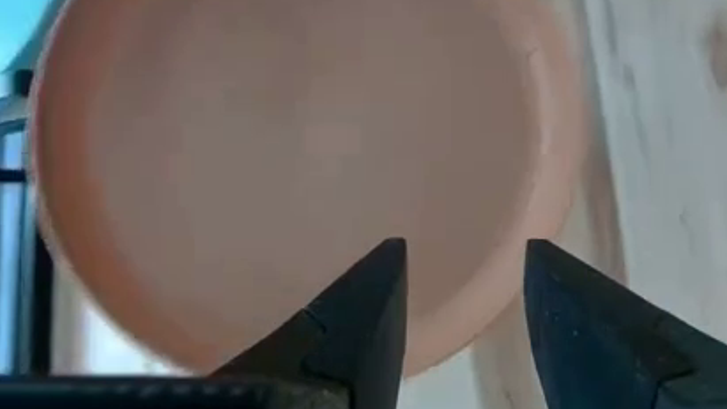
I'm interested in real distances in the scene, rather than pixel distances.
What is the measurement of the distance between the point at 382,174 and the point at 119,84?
0.102 metres

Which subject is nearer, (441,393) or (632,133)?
(632,133)

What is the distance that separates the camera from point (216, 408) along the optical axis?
0.037 meters

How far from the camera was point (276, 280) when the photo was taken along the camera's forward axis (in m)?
0.207

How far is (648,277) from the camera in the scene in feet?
0.931

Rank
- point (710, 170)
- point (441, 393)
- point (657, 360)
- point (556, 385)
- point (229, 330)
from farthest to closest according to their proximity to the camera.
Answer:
1. point (441, 393)
2. point (710, 170)
3. point (229, 330)
4. point (556, 385)
5. point (657, 360)

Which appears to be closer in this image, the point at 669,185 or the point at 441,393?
the point at 669,185

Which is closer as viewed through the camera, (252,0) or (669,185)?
(252,0)

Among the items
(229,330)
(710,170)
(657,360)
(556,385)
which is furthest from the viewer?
(710,170)

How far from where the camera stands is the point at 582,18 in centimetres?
30.9

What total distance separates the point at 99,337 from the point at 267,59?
0.305 m

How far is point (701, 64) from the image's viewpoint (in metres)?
0.280

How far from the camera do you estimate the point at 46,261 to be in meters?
0.459

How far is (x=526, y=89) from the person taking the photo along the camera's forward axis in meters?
0.207

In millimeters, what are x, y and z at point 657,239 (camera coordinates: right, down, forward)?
(151, 19, 283)

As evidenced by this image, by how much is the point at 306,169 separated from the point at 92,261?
78 mm

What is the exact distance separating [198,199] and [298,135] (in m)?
0.042

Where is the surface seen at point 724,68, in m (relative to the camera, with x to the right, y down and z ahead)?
(0.187, -0.070, 0.275)

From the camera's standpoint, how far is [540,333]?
0.305 feet

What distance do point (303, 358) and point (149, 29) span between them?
7.37 inches

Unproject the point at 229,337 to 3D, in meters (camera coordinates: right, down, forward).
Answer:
(-0.045, 0.045, 0.203)

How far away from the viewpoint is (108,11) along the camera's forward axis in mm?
211

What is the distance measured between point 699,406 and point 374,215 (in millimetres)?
160
